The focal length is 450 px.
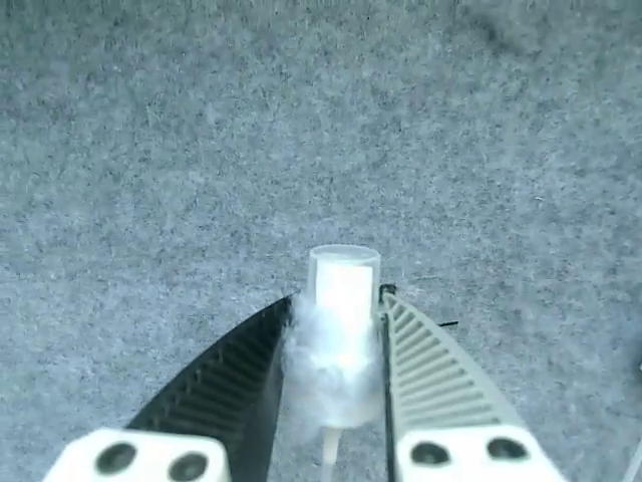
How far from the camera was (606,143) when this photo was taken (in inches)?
7.16

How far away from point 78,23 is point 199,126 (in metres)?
0.075

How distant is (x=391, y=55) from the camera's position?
0.625 feet

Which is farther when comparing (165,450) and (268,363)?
(268,363)

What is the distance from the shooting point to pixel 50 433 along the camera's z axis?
0.258 m

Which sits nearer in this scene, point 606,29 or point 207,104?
point 606,29

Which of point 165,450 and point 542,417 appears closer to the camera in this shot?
point 165,450

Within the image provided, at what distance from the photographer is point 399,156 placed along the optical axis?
197 millimetres

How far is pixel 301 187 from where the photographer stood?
0.207 m

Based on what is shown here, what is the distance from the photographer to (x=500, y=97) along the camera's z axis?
18.6cm

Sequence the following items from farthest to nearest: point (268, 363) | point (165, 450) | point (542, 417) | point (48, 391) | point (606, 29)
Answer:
point (48, 391)
point (542, 417)
point (606, 29)
point (268, 363)
point (165, 450)

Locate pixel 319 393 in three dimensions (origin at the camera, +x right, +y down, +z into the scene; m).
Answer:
(0.000, 0.041, 0.122)

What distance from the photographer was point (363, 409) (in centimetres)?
12.2

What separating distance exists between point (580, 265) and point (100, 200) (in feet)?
0.734

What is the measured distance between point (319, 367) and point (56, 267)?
182 mm

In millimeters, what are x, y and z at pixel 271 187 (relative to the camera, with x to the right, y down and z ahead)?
(-23, -25, 210)

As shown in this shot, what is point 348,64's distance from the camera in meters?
0.194

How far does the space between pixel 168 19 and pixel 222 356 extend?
0.168 meters

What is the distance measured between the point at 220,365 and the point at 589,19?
18.5 cm

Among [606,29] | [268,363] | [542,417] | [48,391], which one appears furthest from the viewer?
[48,391]

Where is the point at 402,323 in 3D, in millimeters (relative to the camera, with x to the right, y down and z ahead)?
(22, 22, 120)

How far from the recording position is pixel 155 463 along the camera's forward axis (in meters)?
0.072

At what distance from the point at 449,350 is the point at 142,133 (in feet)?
0.583
